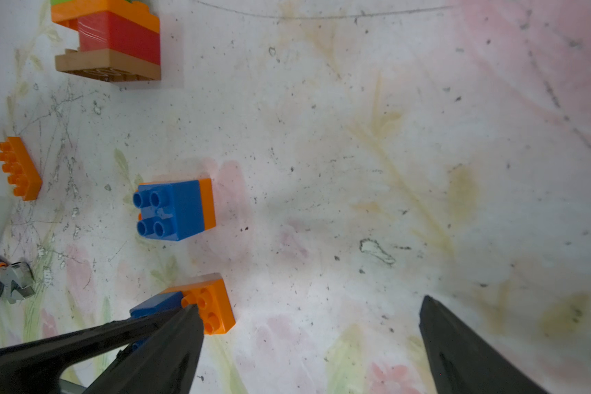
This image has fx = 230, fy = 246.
In which direction and by how much should the end effector translate sideways to align with the blue square at (167, 203)? Use inches. Answer in a sentence.
Lining my fingers up with the blue square at (167, 203) takes a sideways move of 3.3 inches left.
How far past the fingertips, in the pointing direction, is the orange oblong brick at (206, 293)? Use inches. Answer in a sentence.
Moving straight along its axis, the tool tip reaches the level of the orange oblong brick at (206, 293) after 1.8 inches.
On which side, left or right, of the fingers is the orange oblong brick at (206, 293)? Answer in a sentence.
To bring the tool in line with the orange oblong brick at (206, 293), nudge it left.
How much reach is still needed along the approach axis to get level with the blue square at (167, 203)? Use inches. Answer in a sentence.
Counting only the direction the gripper points, the blue square at (167, 203) is ahead of the jaw tips by 2.0 inches.
you need to point at the blue square at (167, 203) - up or down in your camera picture? Answer in a sentence.
Pointing the TCP at the blue square at (167, 203) means moving it in the image up.
